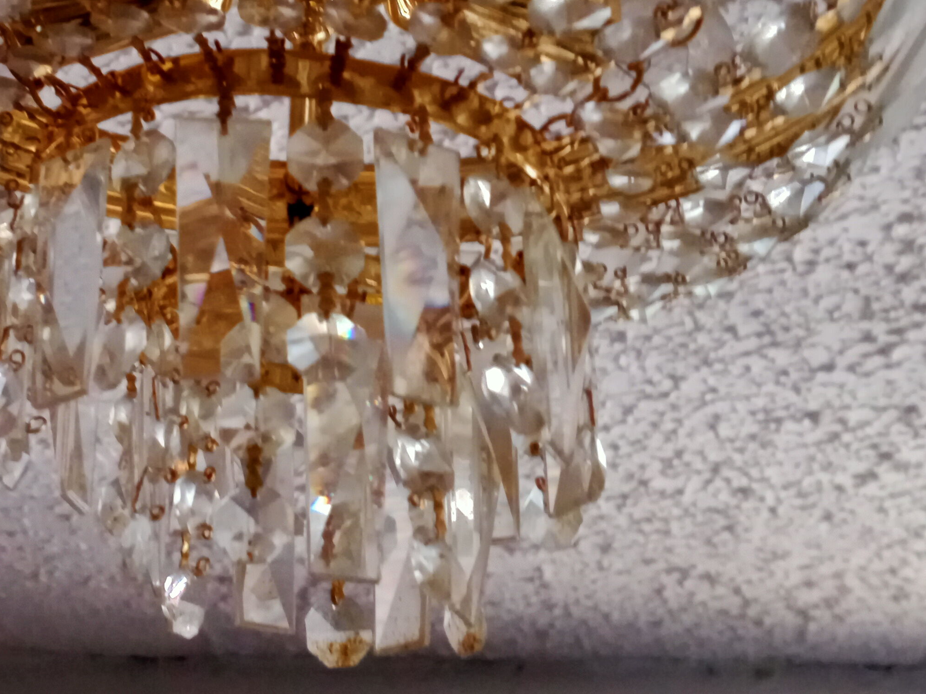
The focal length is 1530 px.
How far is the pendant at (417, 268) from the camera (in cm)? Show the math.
Endpoints: (408, 135), (418, 402)
Actual size ≈ 4.8 cm
Apparent size = √((418 − 408)² + (402 − 135)²) = 267 px
Depth = focal length × actual size ÷ apparent size = 1530 × 4.8 ÷ 267 = 27.5 cm
